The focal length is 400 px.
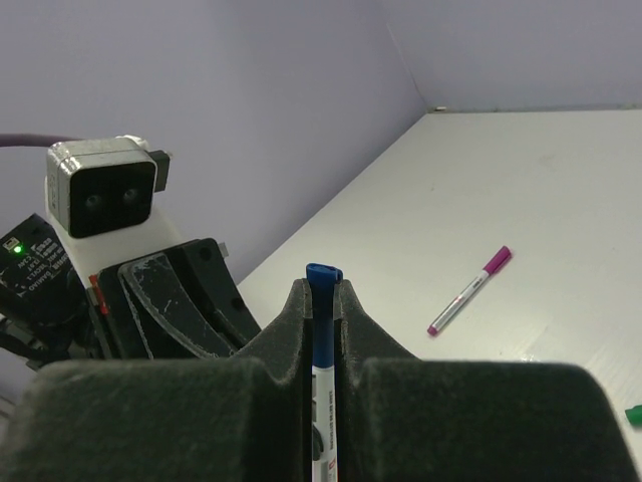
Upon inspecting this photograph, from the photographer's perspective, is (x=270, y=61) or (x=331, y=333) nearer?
(x=331, y=333)

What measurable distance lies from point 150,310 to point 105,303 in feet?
0.07

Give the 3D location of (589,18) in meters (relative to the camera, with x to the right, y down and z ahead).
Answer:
(0.362, -0.315, 0.538)

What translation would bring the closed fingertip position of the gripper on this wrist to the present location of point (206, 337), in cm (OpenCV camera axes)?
(-5.5, 2.6, 3.1)

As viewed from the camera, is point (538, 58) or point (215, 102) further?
point (215, 102)

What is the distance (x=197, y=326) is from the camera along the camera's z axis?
18.2 cm

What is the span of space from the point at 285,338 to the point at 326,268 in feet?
0.18

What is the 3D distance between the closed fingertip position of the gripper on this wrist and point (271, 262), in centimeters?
65.3

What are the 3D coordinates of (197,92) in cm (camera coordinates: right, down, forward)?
(-23.5, -27.5, 70.3)

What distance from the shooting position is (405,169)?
0.77m

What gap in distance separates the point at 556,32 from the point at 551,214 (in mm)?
308

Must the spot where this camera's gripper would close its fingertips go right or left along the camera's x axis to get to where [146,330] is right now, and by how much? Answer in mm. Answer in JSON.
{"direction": "left", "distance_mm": 82}

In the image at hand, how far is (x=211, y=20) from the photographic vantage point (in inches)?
26.80

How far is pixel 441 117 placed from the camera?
84.5 cm

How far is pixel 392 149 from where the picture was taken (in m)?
0.86

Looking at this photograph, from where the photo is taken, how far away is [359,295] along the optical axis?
56.8cm

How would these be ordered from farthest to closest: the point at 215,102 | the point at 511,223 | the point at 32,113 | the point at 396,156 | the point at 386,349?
the point at 396,156, the point at 215,102, the point at 32,113, the point at 511,223, the point at 386,349

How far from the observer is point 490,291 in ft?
1.47

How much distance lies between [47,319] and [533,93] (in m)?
0.77

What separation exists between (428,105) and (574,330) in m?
0.70

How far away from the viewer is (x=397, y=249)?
1.964ft

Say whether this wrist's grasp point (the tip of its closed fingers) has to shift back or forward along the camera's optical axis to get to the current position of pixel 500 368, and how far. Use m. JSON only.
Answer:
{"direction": "back", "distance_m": 0.115}

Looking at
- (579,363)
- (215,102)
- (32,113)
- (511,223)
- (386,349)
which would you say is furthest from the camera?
(215,102)

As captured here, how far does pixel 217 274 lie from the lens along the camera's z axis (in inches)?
8.08

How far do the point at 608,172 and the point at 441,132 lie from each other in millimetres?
365

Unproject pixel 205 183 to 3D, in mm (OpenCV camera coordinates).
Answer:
(-235, -120, 753)
